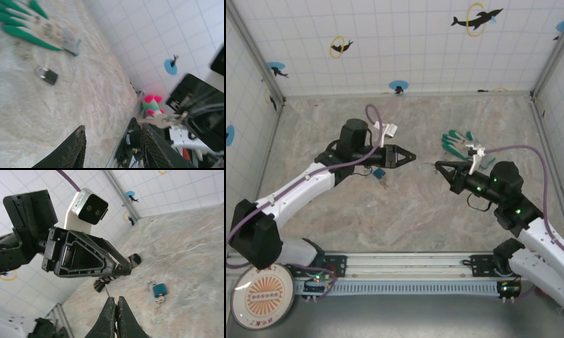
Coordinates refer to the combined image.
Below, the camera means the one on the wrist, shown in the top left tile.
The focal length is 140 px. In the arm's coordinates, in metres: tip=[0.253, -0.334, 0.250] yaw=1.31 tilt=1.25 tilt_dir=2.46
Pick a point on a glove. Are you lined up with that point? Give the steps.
Glove: at (31, 26)
Spot straight below the gripper: (0, 155)
Error right in the image ≈ -0.046 m, after correcting for the viewing angle (in raw pixels, the point is right of the landing spot)
Error up in the image ≈ 0.269 m
Image right, in the arm's axes = (cos(yaw), sin(yaw)) = (cos(1.31), sin(1.31)) = (0.258, 0.966)
Image up, in the arm's axes = (-sin(yaw), cos(yaw)) = (-0.966, 0.258)
Move = error right × image right + error up × image up = -0.046 × (0.258, 0.966) + 0.269 × (-0.966, 0.258) = (-0.272, 0.025) m
New position = tip + move = (0.253, -0.334) + (-0.272, 0.025) = (-0.019, -0.309) m
Distance to move = √((-0.272)² + 0.025²) = 0.273 m
Lined up (within 0.02 m)? 0.273 ≥ 0.02, so no
